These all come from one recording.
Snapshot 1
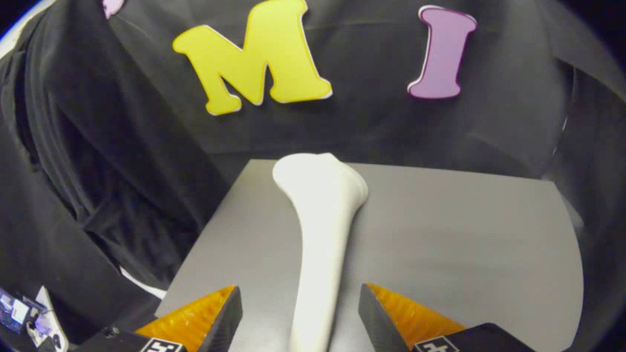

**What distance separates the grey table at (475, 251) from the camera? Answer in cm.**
20.0 centimetres

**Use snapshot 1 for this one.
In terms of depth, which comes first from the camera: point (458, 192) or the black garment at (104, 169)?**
the black garment at (104, 169)

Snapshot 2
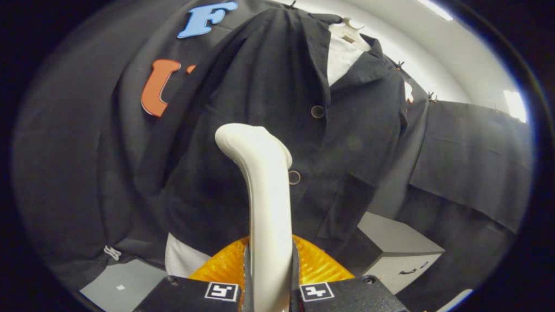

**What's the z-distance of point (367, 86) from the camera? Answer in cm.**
27.7 centimetres

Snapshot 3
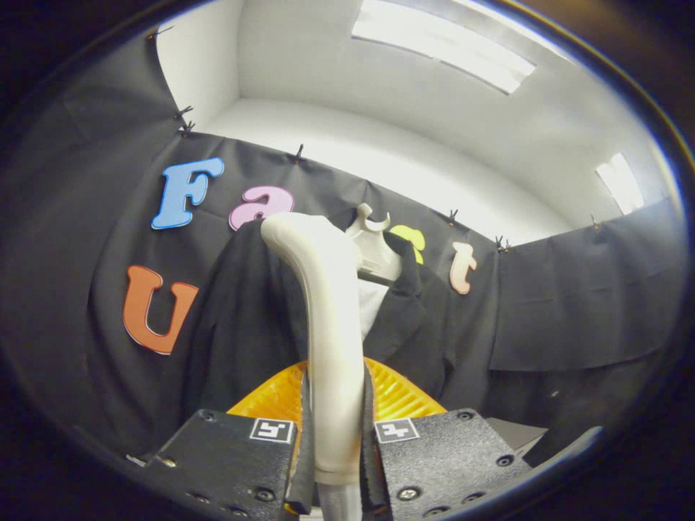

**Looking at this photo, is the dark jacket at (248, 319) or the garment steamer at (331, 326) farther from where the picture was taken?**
the dark jacket

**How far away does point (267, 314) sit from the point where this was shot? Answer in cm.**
25.4 centimetres

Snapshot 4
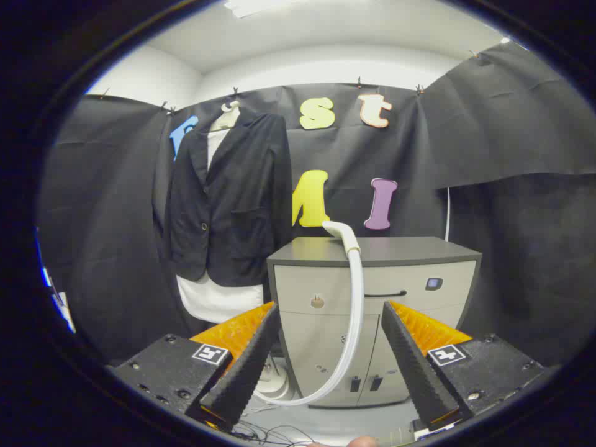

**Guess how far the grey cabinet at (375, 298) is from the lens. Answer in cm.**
42.3 centimetres

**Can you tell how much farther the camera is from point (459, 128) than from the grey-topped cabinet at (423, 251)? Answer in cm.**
17.5 centimetres

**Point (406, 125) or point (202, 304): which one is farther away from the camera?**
point (406, 125)

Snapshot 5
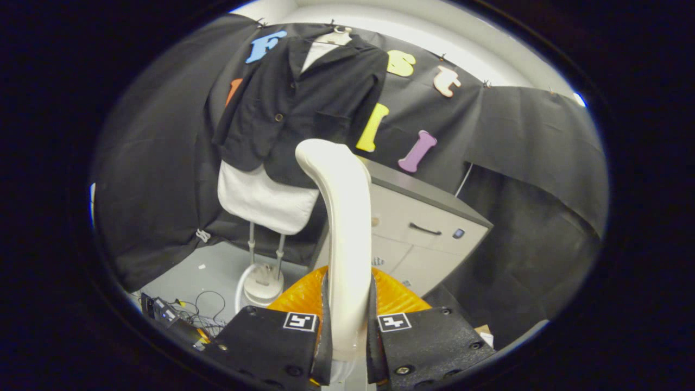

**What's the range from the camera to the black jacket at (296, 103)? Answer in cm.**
39.9 centimetres

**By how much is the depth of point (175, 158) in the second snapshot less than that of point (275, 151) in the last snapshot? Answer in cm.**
21.4 centimetres

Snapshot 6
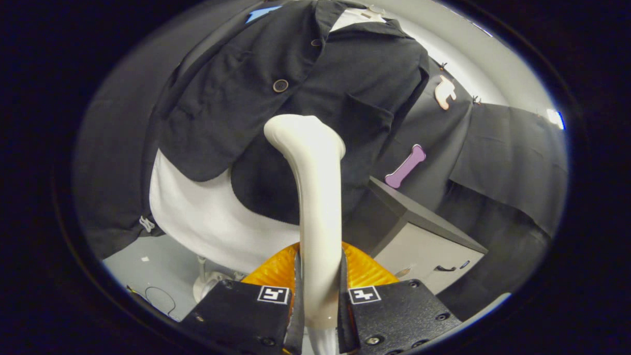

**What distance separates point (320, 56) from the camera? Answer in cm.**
18.2 centimetres

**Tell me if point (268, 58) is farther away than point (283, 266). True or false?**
true

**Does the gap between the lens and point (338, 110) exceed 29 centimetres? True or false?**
false

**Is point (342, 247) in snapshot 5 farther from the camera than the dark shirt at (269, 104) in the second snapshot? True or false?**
false

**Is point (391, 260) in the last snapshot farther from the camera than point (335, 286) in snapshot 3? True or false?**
true

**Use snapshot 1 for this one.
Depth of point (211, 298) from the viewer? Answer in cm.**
10.8 centimetres

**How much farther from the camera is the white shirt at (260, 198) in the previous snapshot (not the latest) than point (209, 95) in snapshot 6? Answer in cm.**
29.8 centimetres

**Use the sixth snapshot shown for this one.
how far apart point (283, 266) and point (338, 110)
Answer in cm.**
21.2 centimetres

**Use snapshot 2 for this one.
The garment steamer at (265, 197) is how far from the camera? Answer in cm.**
11.9 centimetres

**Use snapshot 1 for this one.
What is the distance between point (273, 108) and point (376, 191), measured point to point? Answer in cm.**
46.0 centimetres

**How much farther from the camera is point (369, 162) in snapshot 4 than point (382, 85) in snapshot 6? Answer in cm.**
78.6 centimetres

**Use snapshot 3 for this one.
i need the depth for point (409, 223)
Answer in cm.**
101.6 centimetres

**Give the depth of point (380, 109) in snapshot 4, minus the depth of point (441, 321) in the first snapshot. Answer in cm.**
88.0 centimetres

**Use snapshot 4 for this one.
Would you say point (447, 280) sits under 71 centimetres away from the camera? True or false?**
true

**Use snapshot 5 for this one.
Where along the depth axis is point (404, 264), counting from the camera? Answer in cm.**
53.3 centimetres

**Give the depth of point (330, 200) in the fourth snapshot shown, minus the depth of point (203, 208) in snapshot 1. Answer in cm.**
71.0 centimetres

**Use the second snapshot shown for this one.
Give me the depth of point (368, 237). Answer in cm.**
30.3 centimetres

